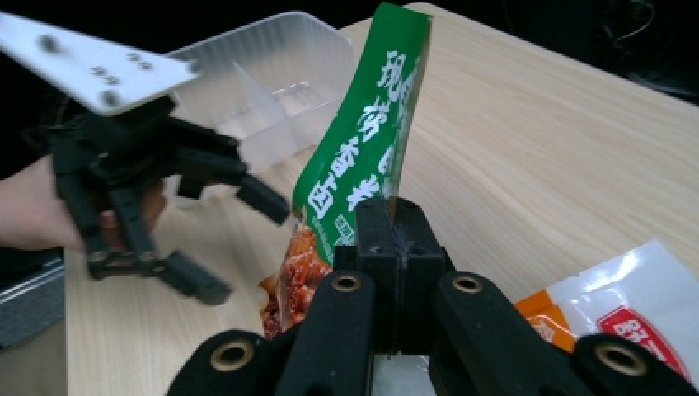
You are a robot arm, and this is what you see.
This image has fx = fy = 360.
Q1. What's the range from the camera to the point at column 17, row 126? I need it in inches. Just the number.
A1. 33

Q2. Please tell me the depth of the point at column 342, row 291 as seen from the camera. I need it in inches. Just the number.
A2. 3

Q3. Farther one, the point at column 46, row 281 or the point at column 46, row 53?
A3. point at column 46, row 281

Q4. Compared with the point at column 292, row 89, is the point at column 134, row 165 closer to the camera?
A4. yes

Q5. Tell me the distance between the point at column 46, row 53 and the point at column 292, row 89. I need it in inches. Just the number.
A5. 12

